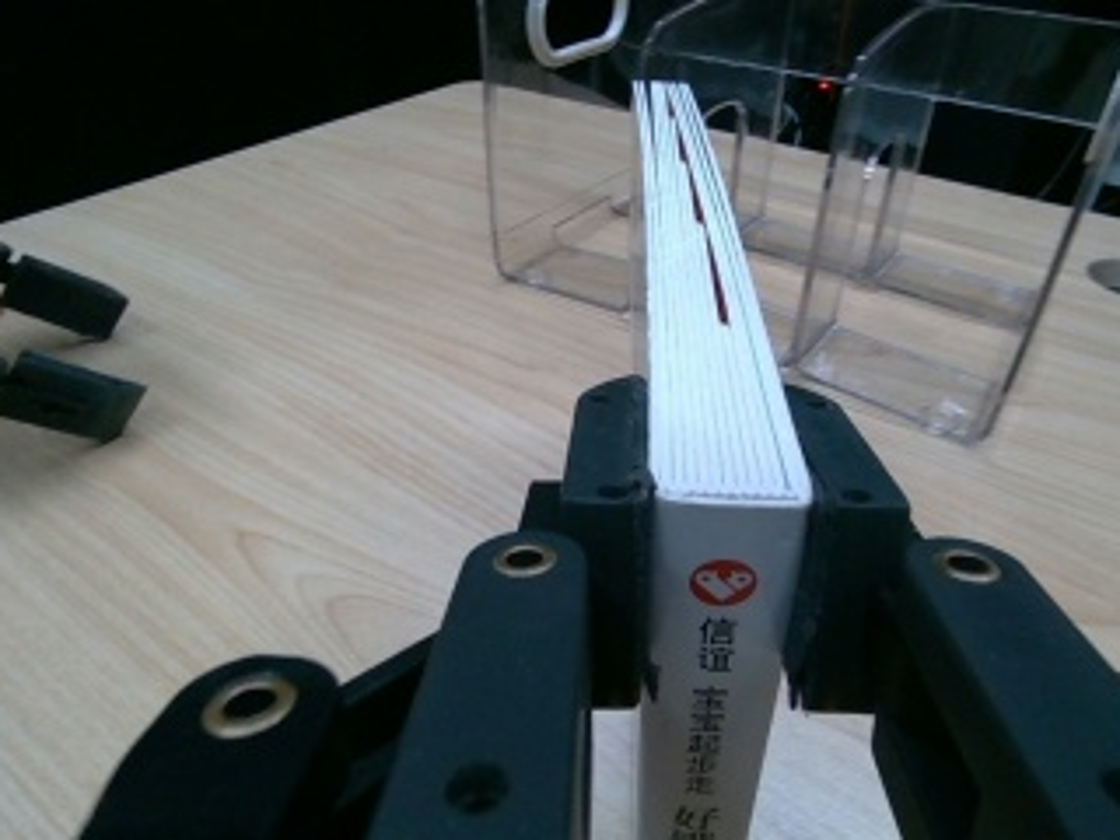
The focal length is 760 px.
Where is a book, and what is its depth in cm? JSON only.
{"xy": [712, 351], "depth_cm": 10.0}
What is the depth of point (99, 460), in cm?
27.3
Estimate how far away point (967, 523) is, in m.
0.254
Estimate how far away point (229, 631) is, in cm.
21.6
